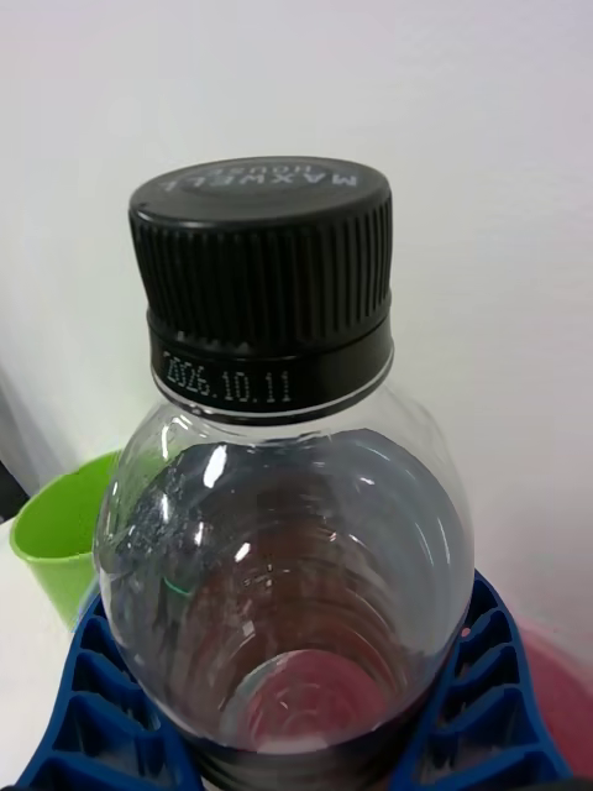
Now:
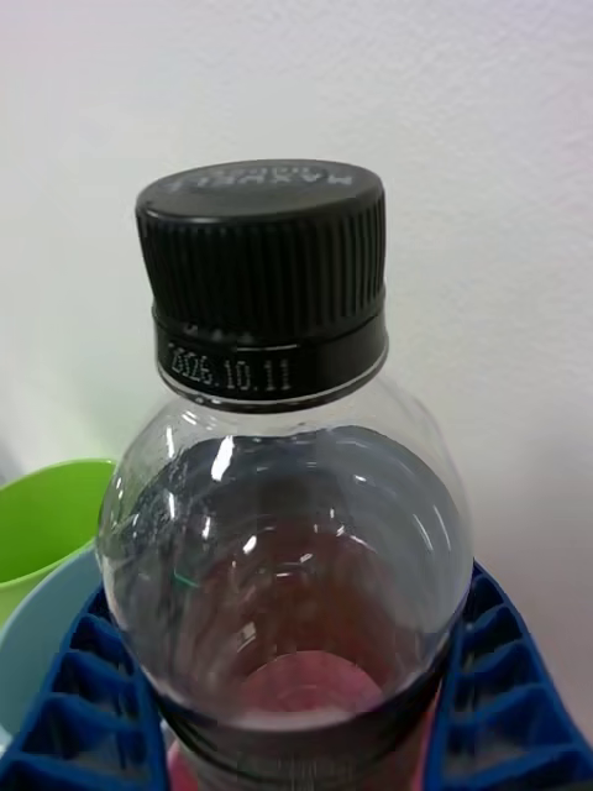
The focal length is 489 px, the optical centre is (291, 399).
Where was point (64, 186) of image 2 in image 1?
[139, 181]
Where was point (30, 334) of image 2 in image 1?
[96, 326]
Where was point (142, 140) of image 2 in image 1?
[218, 133]
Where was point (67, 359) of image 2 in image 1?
[132, 348]
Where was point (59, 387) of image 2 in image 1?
[123, 376]
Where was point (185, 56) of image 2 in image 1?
[265, 50]
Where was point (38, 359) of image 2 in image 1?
[104, 349]
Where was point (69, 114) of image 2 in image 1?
[147, 112]
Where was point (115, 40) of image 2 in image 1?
[196, 40]
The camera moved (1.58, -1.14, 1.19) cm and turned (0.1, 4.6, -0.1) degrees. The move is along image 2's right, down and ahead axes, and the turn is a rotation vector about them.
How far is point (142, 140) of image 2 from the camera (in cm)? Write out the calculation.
In image 1: (218, 133)
Lens distortion: small
Without the rotation = (218, 133) rotated by (-0.1, -4.6, 0.1) degrees = (178, 130)
Shift in x = 178 - 142 = 36 px
Pixels from centre = 178 - 291 = -113 px
Depth = (focal length * move right - pixels from centre * move ahead) / shift = (489 * 1.58 - (-113) * 1.19) / 36 = (772.62 - (-134.47)) / 36 = 907.09 / 36 = 25.2 cm
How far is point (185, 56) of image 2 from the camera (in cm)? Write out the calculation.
In image 1: (265, 50)
Lens distortion: too large to triangulate
Estimated depth ~ 20.2 cm
